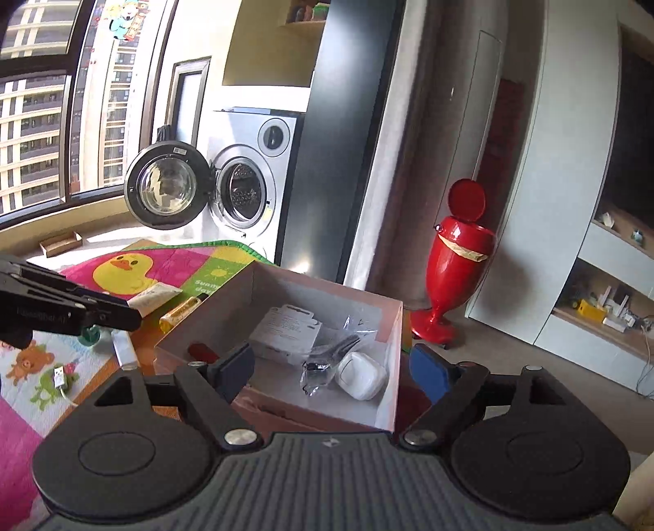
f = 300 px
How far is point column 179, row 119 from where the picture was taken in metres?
~1.67 m

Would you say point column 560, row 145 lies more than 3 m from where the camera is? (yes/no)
No

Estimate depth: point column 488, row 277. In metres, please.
~1.45 m

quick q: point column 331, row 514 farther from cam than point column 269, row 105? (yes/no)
No

